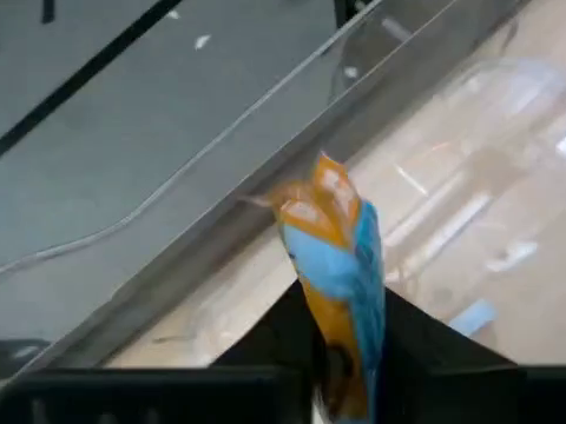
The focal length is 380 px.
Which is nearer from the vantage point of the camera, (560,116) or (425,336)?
(425,336)

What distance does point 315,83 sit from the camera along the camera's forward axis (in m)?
0.195

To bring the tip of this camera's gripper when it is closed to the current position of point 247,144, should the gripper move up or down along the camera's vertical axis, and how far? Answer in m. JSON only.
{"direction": "up", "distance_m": 0.054}

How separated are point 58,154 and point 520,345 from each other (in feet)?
4.521

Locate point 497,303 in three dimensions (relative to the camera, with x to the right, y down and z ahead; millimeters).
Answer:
(93, 40, 161)

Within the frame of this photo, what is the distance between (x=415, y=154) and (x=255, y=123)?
82mm

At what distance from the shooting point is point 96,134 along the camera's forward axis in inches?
48.14

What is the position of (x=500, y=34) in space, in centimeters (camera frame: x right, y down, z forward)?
(11.2, -9.1, 19.1)

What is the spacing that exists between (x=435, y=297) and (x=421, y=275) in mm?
11

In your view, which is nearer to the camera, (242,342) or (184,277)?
(242,342)

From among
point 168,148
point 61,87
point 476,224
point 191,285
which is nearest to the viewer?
point 476,224

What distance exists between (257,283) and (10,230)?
4.369 ft

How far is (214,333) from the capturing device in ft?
0.610

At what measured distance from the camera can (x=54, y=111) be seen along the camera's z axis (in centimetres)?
128.4

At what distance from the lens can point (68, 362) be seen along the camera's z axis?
0.601ft

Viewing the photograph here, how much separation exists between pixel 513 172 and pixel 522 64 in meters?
0.058

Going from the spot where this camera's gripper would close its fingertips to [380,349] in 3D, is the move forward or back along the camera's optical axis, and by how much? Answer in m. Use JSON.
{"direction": "back", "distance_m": 0.038}

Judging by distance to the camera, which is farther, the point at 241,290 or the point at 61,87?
the point at 61,87

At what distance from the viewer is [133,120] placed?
47.30 inches

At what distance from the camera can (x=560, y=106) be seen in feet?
0.577

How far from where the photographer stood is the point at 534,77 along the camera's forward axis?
18.2 cm

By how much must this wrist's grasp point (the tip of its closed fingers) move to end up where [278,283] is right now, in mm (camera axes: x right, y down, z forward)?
(-15, 14, 76)

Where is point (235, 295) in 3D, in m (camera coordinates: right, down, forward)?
(-0.023, 0.041, 0.189)

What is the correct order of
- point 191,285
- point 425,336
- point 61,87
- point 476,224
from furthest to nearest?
point 61,87, point 191,285, point 476,224, point 425,336

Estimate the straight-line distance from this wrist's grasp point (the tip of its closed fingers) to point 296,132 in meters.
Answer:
0.097

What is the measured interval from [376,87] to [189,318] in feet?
0.485

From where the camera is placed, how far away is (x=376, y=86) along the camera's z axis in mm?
188
